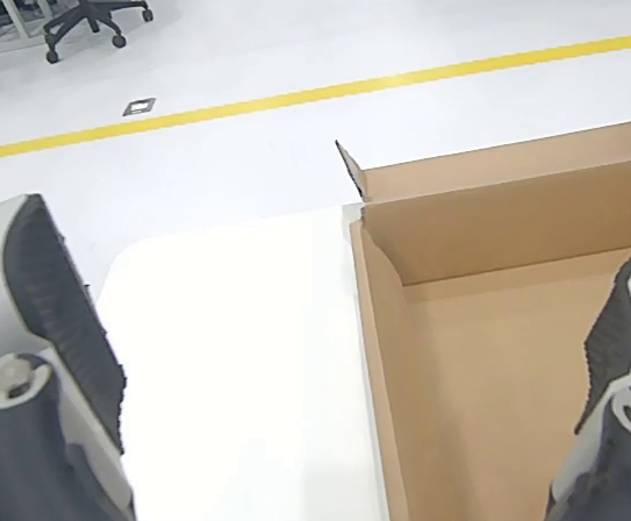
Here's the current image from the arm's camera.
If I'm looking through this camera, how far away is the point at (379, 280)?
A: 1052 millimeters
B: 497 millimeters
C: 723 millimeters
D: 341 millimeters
D
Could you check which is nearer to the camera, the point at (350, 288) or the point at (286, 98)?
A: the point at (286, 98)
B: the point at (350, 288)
B
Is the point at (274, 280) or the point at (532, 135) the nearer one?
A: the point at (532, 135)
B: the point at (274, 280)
B
